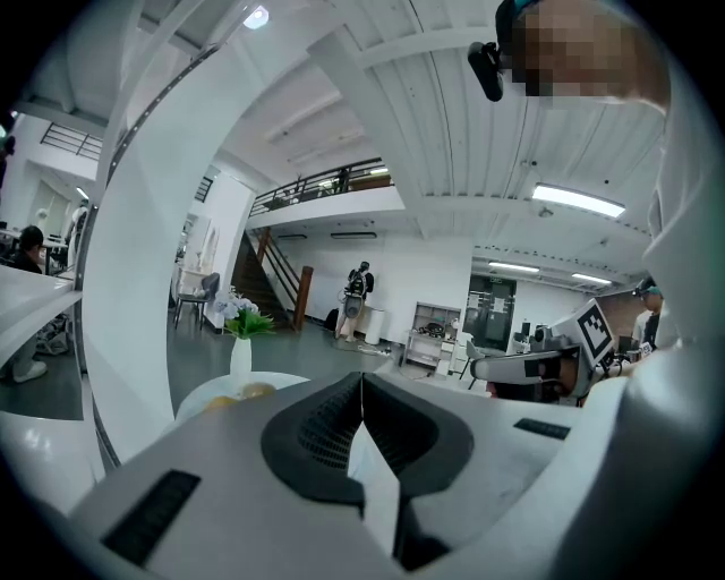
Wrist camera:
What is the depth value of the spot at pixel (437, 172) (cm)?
181.3 cm

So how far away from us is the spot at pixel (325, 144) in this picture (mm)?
3783 mm

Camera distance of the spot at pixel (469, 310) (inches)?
186.1 in

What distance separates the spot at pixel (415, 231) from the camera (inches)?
136.9 in

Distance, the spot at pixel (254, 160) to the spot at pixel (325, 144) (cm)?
236.2 cm

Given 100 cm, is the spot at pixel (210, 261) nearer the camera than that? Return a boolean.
false

